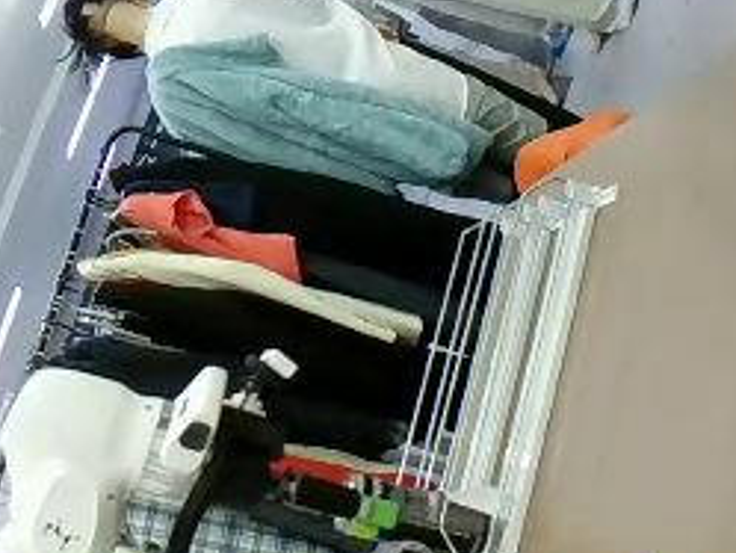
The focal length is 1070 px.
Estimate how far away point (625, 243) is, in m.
0.95
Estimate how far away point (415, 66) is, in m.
2.29
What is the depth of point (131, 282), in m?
1.92
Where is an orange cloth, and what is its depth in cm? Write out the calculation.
Location: (178, 220)
Edges: (127, 195), (299, 274)
Span in the image = √((299 − 127)² + (274 − 195)²) = 189 px
True span ≈ 35.7 cm
Depth = focal length × true span ÷ span in the image = 1070 × 35.7 ÷ 189 = 202.1 cm
